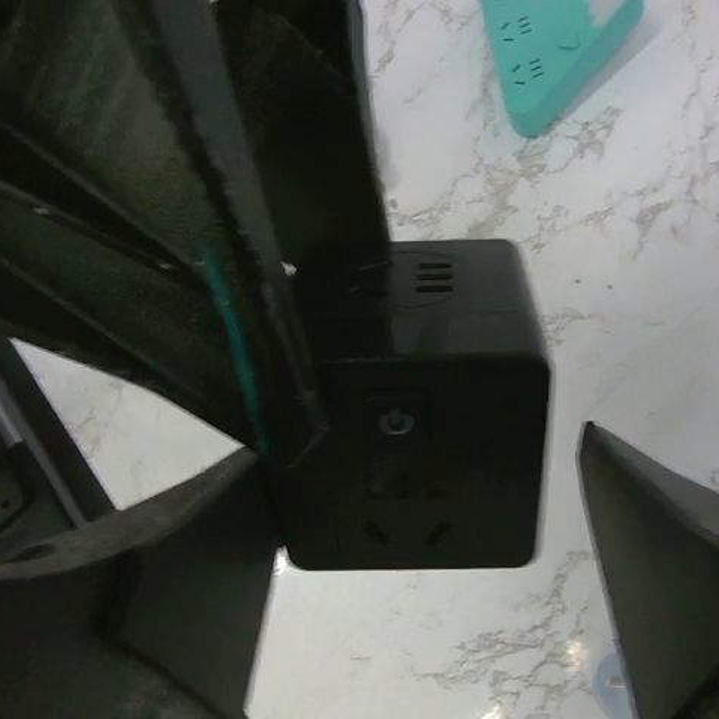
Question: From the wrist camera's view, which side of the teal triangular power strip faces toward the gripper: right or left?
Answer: left

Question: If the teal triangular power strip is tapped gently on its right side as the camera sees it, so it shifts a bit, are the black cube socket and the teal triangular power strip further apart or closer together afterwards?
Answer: closer together

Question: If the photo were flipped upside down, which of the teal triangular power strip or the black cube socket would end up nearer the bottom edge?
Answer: the teal triangular power strip

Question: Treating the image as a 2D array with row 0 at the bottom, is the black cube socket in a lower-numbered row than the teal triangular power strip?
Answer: yes

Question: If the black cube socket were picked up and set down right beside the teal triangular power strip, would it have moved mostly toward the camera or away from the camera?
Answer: away from the camera

